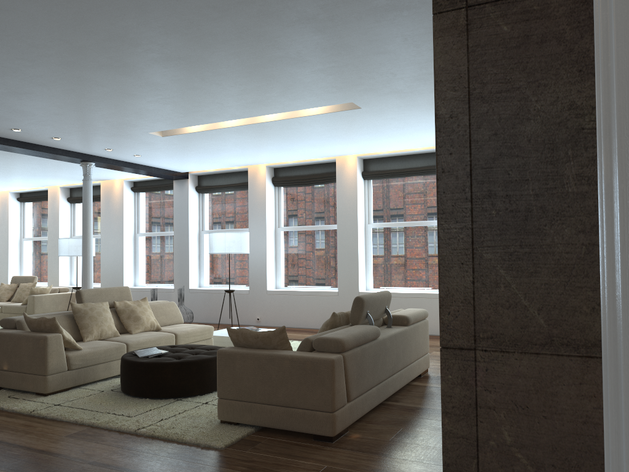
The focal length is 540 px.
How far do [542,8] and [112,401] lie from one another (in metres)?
4.66

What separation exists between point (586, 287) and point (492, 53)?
707 mm

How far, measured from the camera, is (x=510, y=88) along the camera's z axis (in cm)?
155

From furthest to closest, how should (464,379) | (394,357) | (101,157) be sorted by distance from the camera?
(101,157) → (394,357) → (464,379)

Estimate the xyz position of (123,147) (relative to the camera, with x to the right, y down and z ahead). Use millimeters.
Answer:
(-2917, -1353, 8305)

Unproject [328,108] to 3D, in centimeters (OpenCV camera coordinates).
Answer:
(17, -152, 649)

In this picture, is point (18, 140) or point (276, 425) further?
point (18, 140)

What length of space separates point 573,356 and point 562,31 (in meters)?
0.89

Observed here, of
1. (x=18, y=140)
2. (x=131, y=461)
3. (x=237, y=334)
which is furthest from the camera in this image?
(x=18, y=140)

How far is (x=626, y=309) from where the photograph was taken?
356 mm

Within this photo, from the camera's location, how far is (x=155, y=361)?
197 inches

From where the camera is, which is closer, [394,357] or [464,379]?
[464,379]

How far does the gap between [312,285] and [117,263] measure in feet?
15.2

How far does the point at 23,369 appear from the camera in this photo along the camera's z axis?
523 centimetres

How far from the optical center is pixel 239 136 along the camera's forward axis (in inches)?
301

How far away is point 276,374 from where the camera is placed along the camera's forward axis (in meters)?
3.97

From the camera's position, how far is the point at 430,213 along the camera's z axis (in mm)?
9163

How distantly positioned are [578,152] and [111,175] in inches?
427

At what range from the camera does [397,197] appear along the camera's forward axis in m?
9.43

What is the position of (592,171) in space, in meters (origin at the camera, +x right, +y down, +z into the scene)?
(0.74, -0.17, 1.45)

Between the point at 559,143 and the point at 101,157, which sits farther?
the point at 101,157

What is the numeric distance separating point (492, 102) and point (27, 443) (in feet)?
12.8

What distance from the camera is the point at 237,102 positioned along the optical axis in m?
5.98
